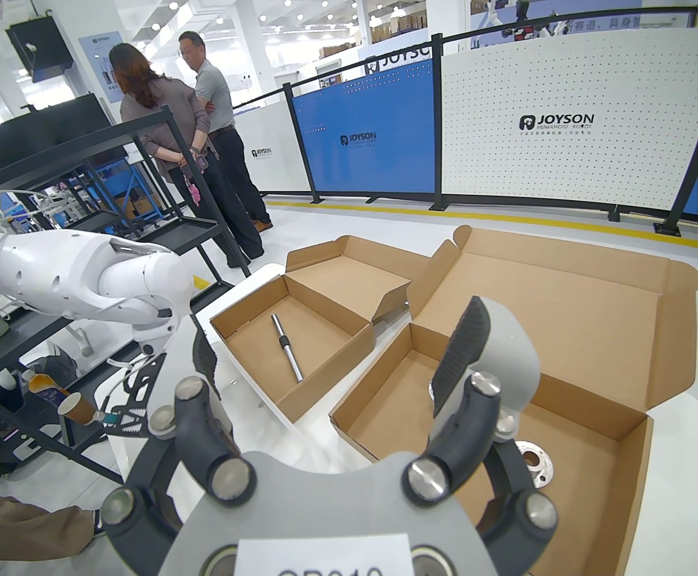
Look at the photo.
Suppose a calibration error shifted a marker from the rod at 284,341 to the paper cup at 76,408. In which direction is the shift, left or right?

left

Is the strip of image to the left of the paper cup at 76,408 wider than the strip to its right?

no

